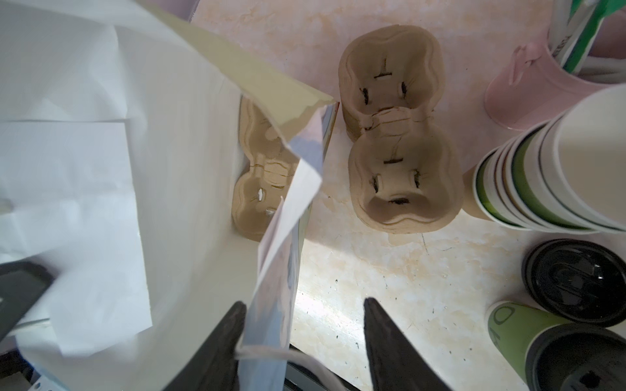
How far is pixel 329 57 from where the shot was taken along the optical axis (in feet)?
1.327

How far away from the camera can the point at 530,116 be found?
0.279m

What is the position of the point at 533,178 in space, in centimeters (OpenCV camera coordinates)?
(16.8, -0.7, 16.1)

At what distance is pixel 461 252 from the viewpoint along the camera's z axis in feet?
1.033

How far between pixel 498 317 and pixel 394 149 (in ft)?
0.767

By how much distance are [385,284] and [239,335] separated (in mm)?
304

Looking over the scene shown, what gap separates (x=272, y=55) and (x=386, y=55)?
0.842ft

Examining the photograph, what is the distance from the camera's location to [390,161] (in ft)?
0.849

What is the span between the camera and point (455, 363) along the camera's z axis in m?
0.301

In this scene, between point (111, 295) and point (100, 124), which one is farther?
point (111, 295)

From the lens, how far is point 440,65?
0.235 meters

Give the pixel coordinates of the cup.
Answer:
[514, 328]

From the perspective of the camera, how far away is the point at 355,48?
10.08 inches

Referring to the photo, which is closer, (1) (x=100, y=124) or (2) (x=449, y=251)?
(1) (x=100, y=124)

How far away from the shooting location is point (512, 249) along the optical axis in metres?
0.301

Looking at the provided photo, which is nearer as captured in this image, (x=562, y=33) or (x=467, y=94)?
(x=562, y=33)

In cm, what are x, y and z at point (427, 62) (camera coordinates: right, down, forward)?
(13.5, -12.8, 24.0)

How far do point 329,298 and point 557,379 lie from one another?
24.0 centimetres
